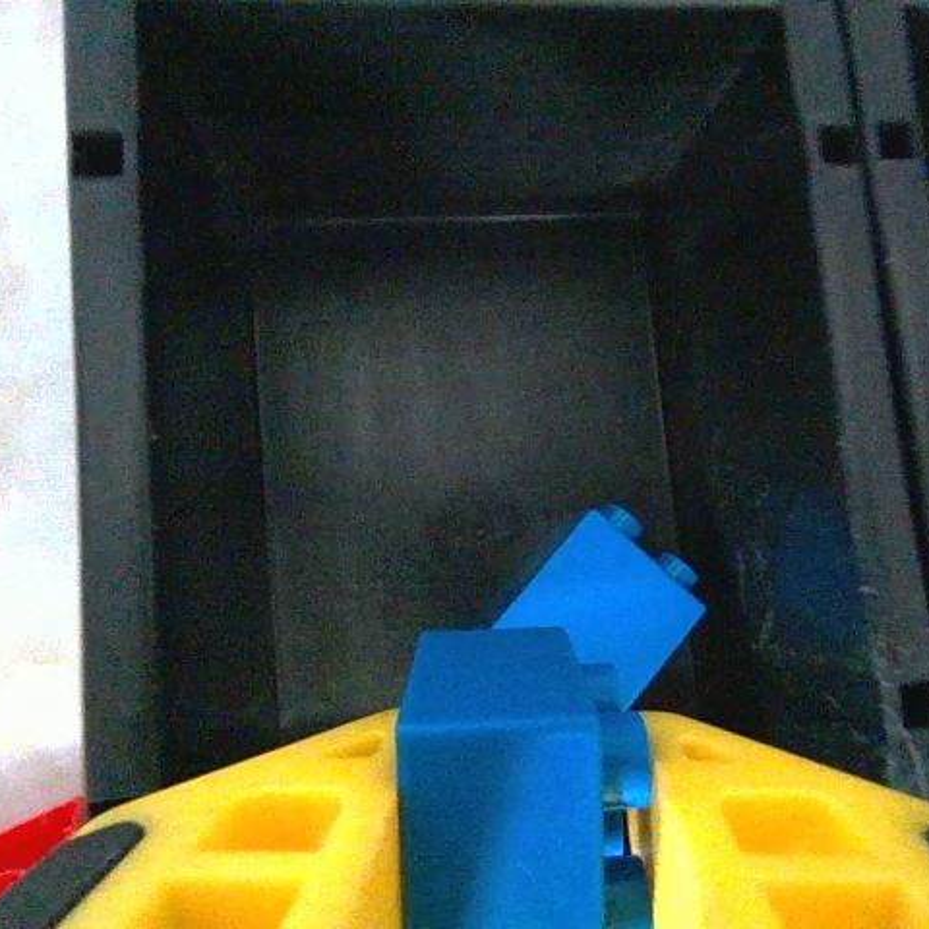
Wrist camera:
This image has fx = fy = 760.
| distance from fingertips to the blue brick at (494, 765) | 0.9 in |
